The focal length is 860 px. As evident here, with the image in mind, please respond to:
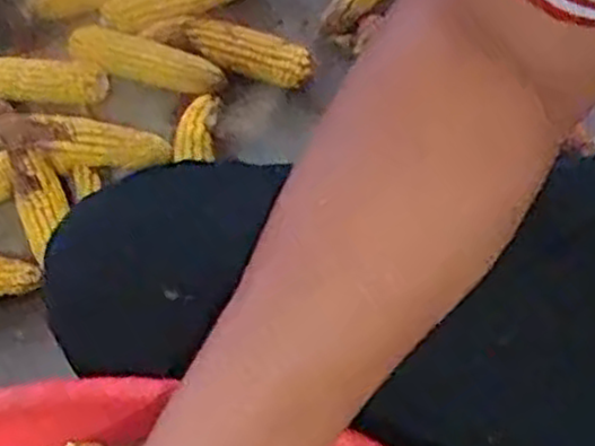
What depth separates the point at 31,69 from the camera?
0.936m

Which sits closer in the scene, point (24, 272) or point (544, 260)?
point (544, 260)

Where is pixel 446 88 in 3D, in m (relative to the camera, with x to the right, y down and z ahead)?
(0.057, -0.051, 0.325)

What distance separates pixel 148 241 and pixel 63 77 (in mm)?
595

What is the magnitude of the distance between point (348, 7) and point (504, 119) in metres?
0.706

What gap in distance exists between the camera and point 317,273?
1.044ft

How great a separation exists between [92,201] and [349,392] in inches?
6.54

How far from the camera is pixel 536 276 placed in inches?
16.87

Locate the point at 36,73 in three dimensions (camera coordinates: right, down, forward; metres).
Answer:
(-0.286, -0.163, 0.936)

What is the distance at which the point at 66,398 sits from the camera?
370 millimetres

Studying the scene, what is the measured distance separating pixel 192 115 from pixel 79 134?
0.401 ft

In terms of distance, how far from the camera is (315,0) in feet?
3.544

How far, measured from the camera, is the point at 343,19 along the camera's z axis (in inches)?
39.39

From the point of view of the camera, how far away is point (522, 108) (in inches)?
13.04

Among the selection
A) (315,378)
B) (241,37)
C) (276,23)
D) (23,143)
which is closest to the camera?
(315,378)

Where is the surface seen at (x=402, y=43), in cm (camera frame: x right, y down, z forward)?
(4.2, -7.3, 34.5)

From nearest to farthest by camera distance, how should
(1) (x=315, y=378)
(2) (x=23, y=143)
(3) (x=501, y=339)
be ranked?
(1) (x=315, y=378), (3) (x=501, y=339), (2) (x=23, y=143)

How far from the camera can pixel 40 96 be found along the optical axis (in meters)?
0.932

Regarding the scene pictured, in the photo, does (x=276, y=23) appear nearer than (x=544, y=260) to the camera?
No

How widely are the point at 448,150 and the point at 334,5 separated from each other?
2.303 ft

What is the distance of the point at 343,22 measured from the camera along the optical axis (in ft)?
3.281

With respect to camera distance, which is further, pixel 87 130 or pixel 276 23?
pixel 276 23

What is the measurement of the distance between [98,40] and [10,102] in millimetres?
120
